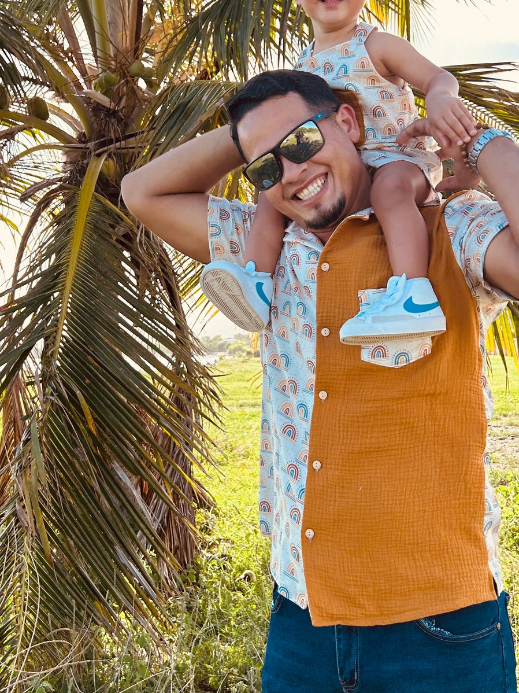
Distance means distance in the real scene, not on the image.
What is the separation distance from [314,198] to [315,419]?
17.2 inches

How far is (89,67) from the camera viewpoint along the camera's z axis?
415 cm

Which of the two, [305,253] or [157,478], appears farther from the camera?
[157,478]

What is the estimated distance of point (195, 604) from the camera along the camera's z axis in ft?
14.9

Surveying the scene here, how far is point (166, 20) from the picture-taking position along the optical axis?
15.8ft

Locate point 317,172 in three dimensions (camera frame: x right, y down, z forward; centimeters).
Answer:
(11, -34, 150)

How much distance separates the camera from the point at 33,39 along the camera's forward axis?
146 inches

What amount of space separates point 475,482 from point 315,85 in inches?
32.6

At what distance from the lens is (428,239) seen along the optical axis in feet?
4.80

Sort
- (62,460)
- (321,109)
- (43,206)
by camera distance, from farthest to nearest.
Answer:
(43,206)
(62,460)
(321,109)

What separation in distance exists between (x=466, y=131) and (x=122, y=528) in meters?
1.95

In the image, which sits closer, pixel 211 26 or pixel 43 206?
pixel 211 26

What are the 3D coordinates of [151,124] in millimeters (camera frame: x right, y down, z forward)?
(-497, -1026, 3448)

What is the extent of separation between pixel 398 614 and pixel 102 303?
198 centimetres

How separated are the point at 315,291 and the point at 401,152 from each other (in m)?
0.46

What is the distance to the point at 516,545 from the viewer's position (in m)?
5.86

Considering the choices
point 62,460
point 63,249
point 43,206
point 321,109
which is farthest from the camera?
point 43,206

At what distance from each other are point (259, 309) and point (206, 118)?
1.56 metres

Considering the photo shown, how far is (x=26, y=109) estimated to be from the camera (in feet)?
12.7

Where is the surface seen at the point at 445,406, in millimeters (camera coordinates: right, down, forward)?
(328, 106, 1374)

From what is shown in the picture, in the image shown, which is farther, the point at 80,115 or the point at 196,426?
the point at 80,115

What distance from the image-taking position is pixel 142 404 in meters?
2.84

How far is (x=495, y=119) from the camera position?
3.75 meters
